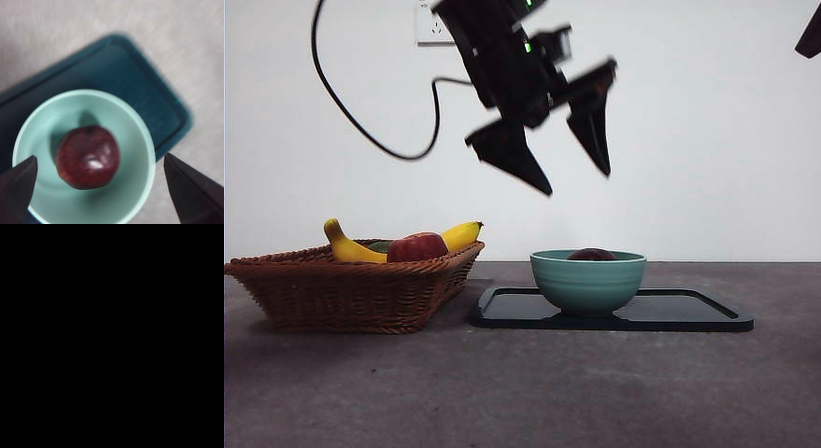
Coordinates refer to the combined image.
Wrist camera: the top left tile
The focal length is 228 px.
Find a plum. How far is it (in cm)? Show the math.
Position in the image: (86, 157)
Endpoints: (56, 165), (119, 150)
Size in pixels = √((119 − 56)² + (165 − 150)²) = 65 px
Physical size ≈ 6.2 cm
Depth = focal length × physical size / size in pixels = 228 × 6.2 / 65 = 21.7 cm
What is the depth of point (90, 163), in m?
0.206
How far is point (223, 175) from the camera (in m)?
0.287
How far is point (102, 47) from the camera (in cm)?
30.2
